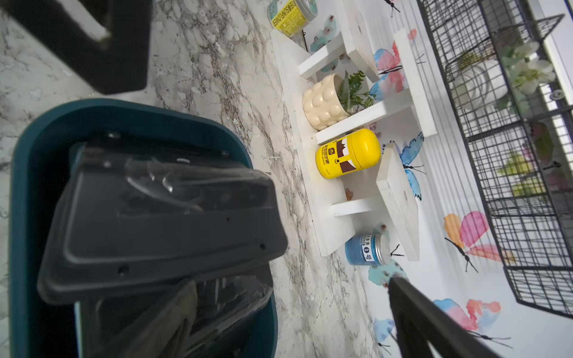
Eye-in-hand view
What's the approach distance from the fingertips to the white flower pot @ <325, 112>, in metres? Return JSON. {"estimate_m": 0.374}
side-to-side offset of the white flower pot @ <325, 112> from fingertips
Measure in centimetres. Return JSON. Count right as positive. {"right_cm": 7.5}
